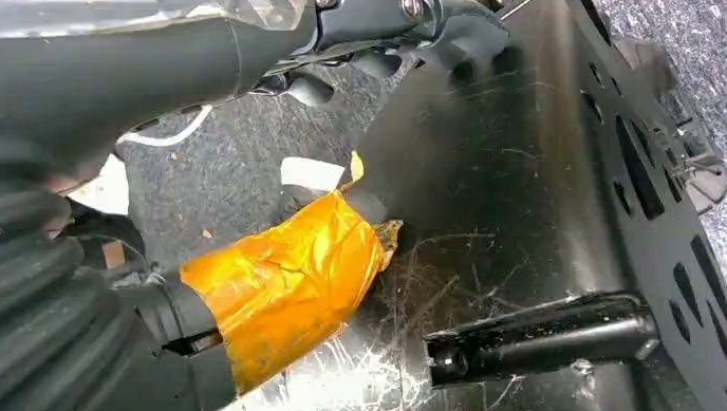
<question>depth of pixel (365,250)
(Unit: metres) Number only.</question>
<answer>0.097</answer>
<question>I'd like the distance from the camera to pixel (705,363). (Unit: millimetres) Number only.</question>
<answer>80</answer>
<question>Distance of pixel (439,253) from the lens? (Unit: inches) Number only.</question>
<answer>3.7</answer>
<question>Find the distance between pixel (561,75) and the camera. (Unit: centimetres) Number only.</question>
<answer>9.9</answer>
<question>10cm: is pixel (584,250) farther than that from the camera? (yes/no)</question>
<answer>no</answer>
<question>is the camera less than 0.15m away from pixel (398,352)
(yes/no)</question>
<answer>yes</answer>
